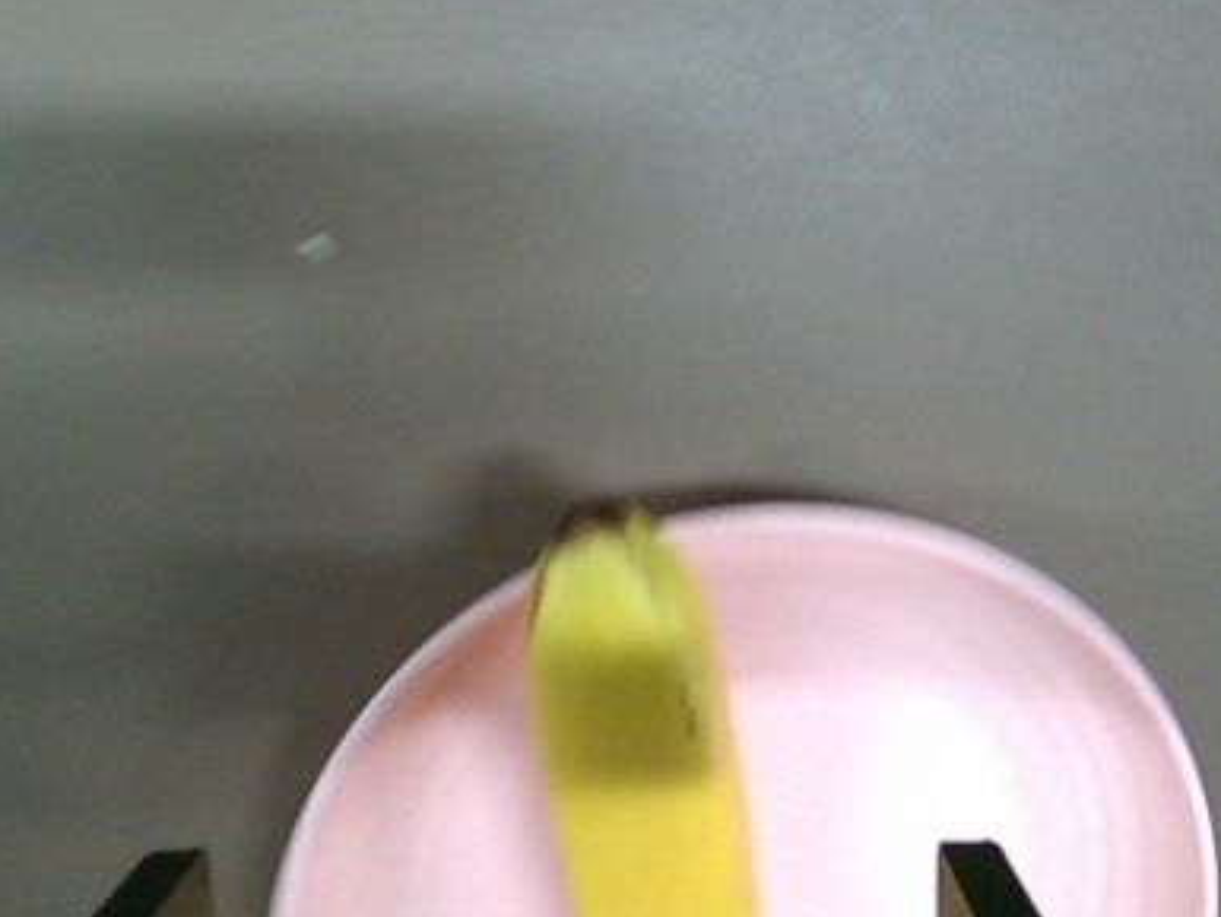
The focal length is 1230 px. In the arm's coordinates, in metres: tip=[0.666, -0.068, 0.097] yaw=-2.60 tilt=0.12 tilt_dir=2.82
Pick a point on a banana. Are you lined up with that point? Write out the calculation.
Banana: pixel (645, 826)
Where the gripper would land: (568, 656)
Offset right in the picture: about 0.014 m
Offset up in the picture: about -0.037 m
Picture right, in the arm's axes = (cos(yaw), sin(yaw)) = (cos(-2.60), sin(-2.60)) = (-0.857, -0.516)
Picture up, in the arm's axes = (-sin(yaw), cos(yaw)) = (0.516, -0.857)
Move = offset right * picture right + offset up * picture up = 0.014 * (-0.857, -0.516) + (-0.037) * (0.516, -0.857) = (-0.031, 0.024) m
New position = tip + move = (0.666, -0.068) + (-0.031, 0.024) = (0.635, -0.044) m
Length of the move = sqrt((-0.031)^2 + 0.024^2) = 0.039 m
Lined up (within 0.02 m)? 0.039 >= 0.02, so no
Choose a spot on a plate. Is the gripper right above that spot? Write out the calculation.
Plate: pixel (968, 737)
Where the gripper would land: (568, 656)
Offset right in the picture: about 0.084 m
Offset up in the picture: about -0.029 m
Picture right, in the arm's axes = (cos(yaw), sin(yaw)) = (cos(-2.60), sin(-2.60)) = (-0.857, -0.516)
Picture up, in the arm's axes = (-sin(yaw), cos(yaw)) = (0.516, -0.857)
Move = offset right * picture right + offset up * picture up = 0.084 * (-0.857, -0.516) + (-0.029) * (0.516, -0.857) = (-0.087, -0.018) m
New position = tip + move = (0.666, -0.068) + (-0.087, -0.018) = (0.579, -0.086) m
Length of the move = sqrt((-0.087)^2 + (-0.018)^2) = 0.089 m
Lined up (within 0.02 m)? 0.089 >= 0.02, so no
